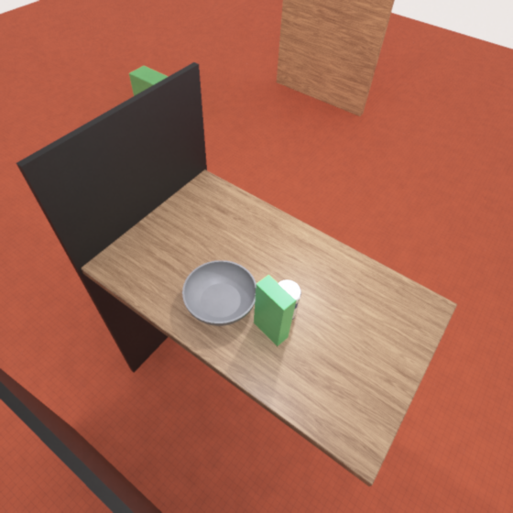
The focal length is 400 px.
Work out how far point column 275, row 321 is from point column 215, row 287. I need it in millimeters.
Roughly 258 millimetres
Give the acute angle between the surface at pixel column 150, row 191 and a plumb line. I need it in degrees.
Roughly 0°
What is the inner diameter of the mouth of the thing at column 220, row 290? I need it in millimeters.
Roughly 199 millimetres
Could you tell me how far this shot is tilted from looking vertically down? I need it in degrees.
Roughly 38°
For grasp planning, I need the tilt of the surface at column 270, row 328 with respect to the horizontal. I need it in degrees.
Roughly 90°
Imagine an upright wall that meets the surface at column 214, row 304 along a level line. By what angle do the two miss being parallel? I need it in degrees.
Roughly 90°
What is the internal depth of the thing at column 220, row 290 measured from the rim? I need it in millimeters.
Roughly 52 millimetres
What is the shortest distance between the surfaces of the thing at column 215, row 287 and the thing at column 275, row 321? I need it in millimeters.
Roughly 14 millimetres
